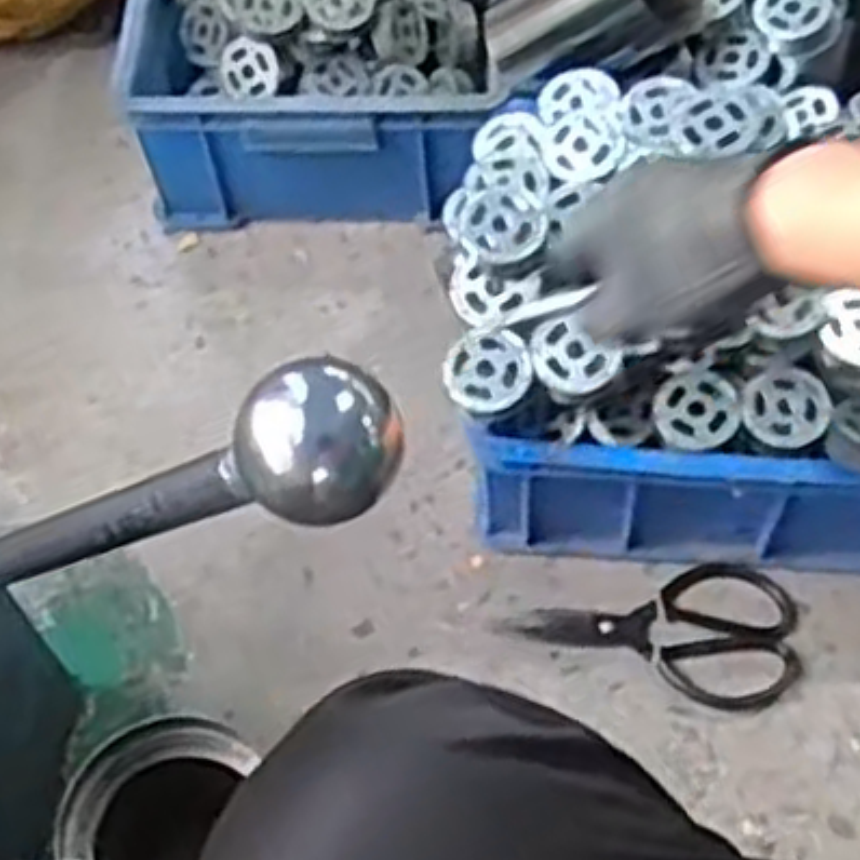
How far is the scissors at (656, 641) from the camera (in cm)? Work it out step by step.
Edge pixels: (514, 615), (769, 707)
Actual span across the view ≈ 18.3 cm
Apparent span = √((769 − 514)² + (707 − 615)²) = 271 px
Focal length ≈ 1370 px
Depth = focal length × actual span / apparent span = 1370 × 18.3 / 271 = 92.5 cm
